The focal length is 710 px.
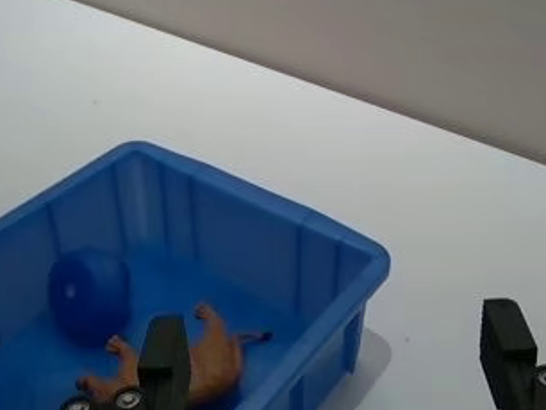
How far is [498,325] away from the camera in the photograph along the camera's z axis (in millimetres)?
161

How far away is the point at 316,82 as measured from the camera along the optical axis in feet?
2.08

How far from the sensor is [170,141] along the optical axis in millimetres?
549

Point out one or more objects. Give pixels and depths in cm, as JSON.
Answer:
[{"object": "blue ball", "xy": [88, 293], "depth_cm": 37.2}]

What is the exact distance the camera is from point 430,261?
0.45 meters

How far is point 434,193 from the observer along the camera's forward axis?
0.50 meters

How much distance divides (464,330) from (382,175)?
0.15 metres

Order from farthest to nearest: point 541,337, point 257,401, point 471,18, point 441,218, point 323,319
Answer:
point 471,18, point 441,218, point 541,337, point 323,319, point 257,401

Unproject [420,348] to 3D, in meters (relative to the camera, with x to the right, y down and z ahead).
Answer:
(0.082, 0.079, 0.391)

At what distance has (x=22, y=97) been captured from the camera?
0.60 m

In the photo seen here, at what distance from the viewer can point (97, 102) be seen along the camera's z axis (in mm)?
594

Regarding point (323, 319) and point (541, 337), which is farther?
point (541, 337)

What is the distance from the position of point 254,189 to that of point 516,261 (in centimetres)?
18.2

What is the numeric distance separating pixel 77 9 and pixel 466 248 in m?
0.50

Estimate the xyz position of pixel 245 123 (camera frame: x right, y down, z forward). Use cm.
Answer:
(-2.2, -6.7, 57.3)

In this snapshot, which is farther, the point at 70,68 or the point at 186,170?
the point at 70,68

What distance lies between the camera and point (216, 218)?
403 mm

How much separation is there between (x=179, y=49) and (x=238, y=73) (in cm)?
7.6
